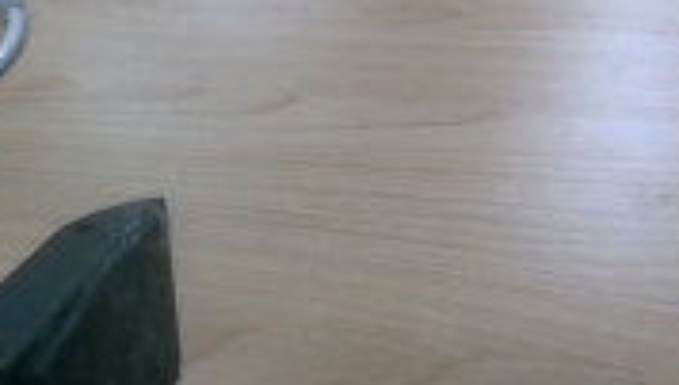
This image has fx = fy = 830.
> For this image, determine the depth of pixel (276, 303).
I'd estimate 20.8 cm.
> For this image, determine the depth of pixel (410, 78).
I'd estimate 27.8 cm.
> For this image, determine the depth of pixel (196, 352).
I'd estimate 19.8 cm.
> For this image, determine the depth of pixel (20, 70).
I'd estimate 30.1 cm.
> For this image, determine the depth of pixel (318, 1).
I'd estimate 32.2 cm.
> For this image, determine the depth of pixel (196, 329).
I'd estimate 20.3 cm.
